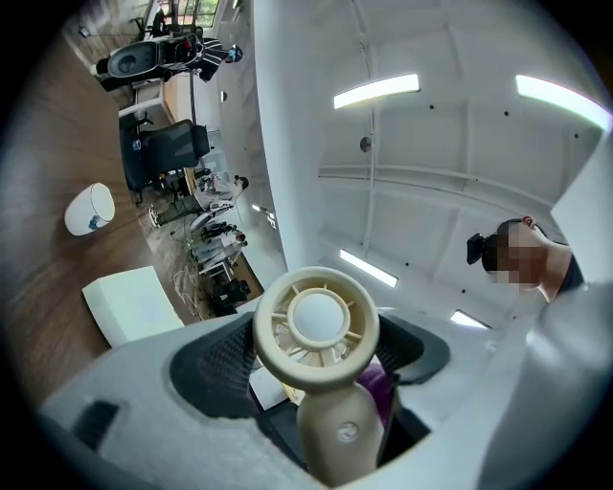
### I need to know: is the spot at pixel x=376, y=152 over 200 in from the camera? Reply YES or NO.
NO

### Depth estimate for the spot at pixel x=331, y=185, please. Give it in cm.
327.6

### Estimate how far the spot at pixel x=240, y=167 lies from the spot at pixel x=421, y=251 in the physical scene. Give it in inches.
212.7

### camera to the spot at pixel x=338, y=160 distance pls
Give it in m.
2.956

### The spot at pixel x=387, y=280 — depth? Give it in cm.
219.3

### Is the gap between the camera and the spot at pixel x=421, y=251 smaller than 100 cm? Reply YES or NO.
NO

